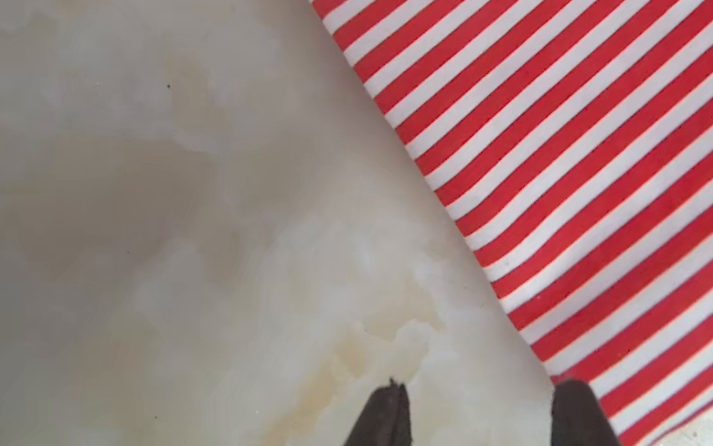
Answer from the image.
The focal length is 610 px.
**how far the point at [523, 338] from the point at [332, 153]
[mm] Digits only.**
76

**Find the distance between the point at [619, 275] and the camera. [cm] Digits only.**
16.1

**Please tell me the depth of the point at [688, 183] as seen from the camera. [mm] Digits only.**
155

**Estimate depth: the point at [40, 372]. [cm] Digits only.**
22.4

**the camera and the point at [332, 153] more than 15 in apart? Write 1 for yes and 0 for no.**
0

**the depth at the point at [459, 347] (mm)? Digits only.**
194

